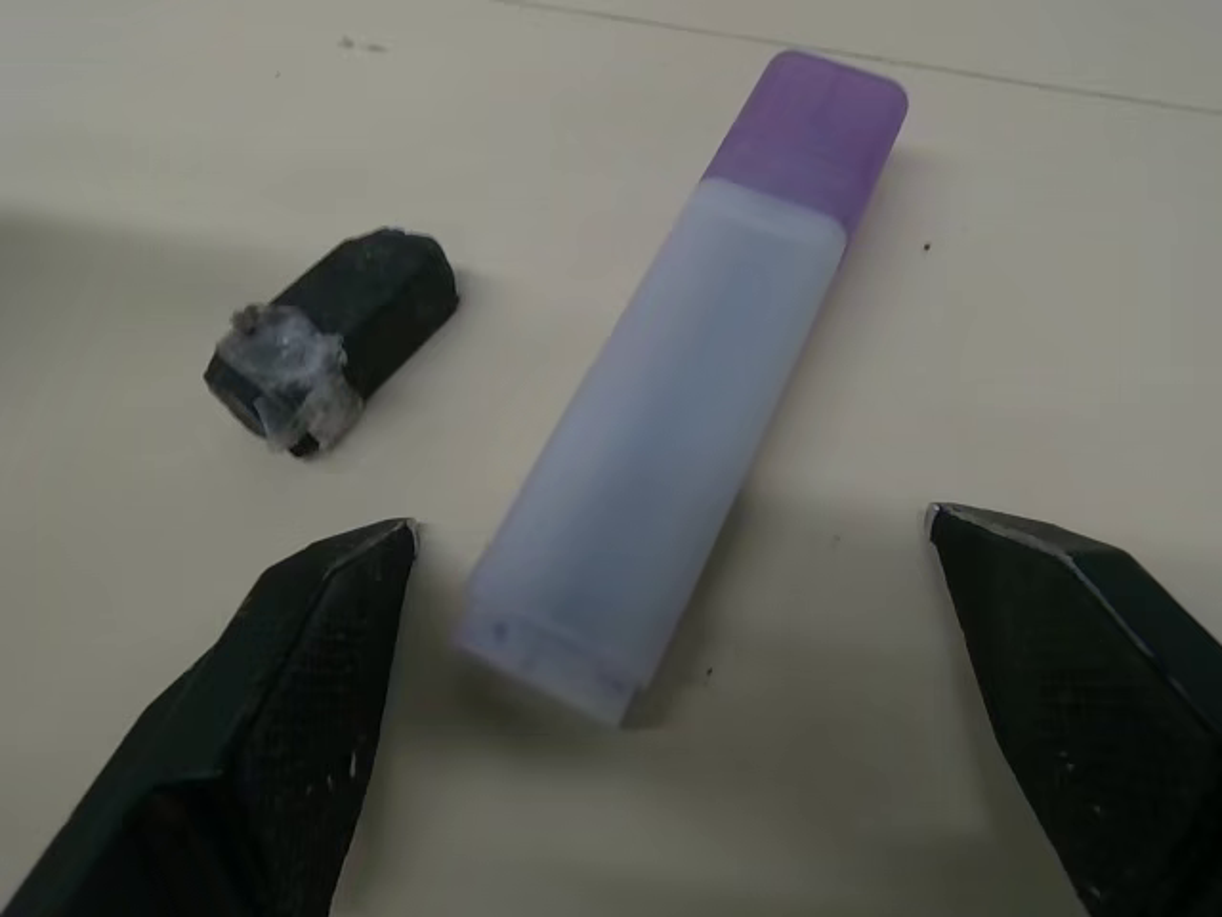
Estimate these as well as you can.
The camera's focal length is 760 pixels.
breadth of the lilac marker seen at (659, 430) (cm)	2.5
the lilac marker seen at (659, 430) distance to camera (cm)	9.6
